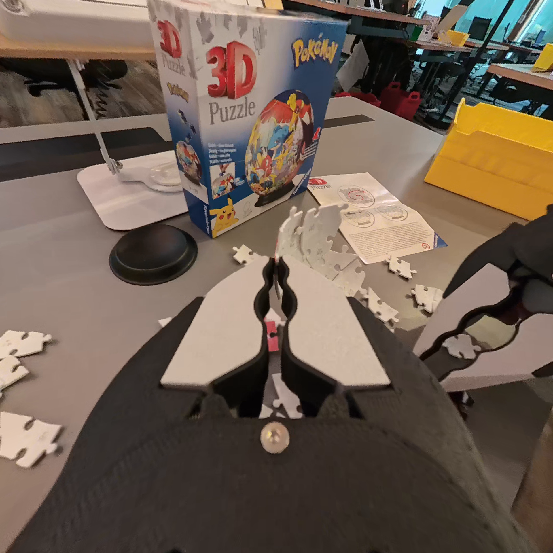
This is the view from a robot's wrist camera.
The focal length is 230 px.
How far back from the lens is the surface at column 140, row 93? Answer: Approximately 251.0 cm.
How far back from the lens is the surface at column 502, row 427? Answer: Approximately 19.3 cm.
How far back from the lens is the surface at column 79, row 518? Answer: Approximately 3.9 cm.
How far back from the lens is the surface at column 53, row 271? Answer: Approximately 23.6 cm.
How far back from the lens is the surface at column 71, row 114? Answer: Approximately 196.8 cm.
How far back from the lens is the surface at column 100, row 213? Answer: Approximately 29.1 cm.
